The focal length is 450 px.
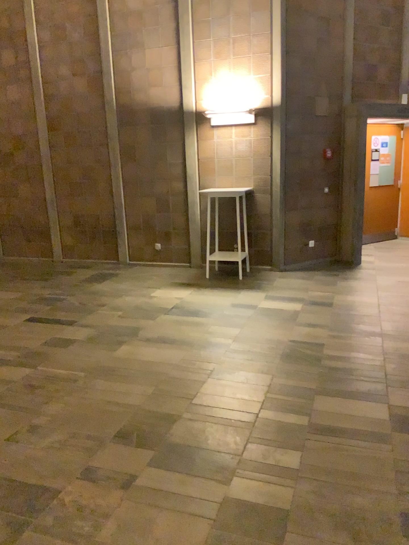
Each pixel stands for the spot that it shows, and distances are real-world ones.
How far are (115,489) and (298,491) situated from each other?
0.87 metres

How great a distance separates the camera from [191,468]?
231 cm

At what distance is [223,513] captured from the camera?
2008mm

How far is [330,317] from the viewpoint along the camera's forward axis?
4445mm

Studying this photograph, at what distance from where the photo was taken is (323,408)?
2.81 meters

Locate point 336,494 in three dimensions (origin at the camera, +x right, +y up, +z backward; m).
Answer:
(0.62, -1.06, -2.10)

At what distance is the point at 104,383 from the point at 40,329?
56.2 inches

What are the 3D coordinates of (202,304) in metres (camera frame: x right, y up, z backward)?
(-0.01, -0.42, -4.97)

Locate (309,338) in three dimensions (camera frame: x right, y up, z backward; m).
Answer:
(0.92, -0.63, -3.94)

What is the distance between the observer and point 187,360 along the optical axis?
3.59 metres

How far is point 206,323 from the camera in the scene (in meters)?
4.38

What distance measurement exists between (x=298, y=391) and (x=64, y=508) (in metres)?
1.63

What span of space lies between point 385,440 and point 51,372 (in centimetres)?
236

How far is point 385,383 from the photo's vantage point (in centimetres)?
311

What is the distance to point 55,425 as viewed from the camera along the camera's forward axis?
2717mm

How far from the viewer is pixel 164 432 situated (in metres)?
2.62

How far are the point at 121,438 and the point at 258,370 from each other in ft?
3.95
